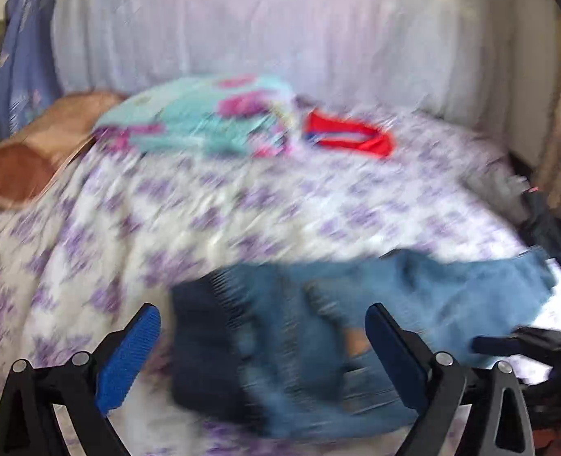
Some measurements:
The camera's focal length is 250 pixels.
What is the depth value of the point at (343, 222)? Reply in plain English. In camera coordinates, the point at (343, 222) has a depth of 34.3 cm.
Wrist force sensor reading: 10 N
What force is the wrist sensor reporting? The wrist sensor is reporting a force of 10 N.
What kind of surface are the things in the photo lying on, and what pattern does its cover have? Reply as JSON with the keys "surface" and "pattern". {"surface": "bed", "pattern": "purple flowers on white"}
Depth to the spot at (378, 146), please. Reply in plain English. The distance from the camera to the spot at (378, 146) is 60.5 cm.
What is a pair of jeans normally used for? A pair of jeans is normally worn to cover the legs.
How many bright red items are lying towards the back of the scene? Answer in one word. One
